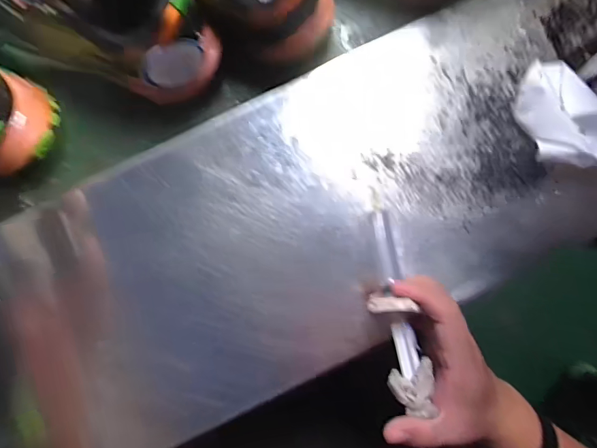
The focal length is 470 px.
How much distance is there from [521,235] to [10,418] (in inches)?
19.28

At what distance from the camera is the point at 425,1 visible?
42.3 centimetres

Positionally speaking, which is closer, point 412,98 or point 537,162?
point 537,162

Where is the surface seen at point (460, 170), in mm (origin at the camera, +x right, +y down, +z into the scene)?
(141, -46, 408)

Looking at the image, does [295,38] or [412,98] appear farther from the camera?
[412,98]

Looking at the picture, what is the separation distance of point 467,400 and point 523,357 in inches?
42.38

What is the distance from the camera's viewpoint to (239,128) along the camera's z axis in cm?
41.0

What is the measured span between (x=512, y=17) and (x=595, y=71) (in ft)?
0.287

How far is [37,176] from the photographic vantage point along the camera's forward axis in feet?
1.452

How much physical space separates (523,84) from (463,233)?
0.441 feet

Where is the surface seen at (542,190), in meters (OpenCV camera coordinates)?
(0.214, -0.030, 0.410)

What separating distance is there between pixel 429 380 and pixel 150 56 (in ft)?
1.009

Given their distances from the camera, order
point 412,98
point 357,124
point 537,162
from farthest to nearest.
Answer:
point 357,124, point 412,98, point 537,162

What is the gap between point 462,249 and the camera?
41.4 centimetres

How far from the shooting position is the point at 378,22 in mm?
441

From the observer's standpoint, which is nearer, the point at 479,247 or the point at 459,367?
the point at 459,367

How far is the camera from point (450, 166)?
0.409 meters

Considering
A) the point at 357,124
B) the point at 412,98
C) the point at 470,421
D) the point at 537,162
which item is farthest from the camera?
the point at 357,124

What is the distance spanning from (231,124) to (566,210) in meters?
0.303

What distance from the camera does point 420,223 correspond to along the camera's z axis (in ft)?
1.342

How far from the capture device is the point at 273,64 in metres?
0.429

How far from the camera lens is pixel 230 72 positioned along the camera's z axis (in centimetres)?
44.1

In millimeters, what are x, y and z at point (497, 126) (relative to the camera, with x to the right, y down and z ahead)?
(175, -85, 412)
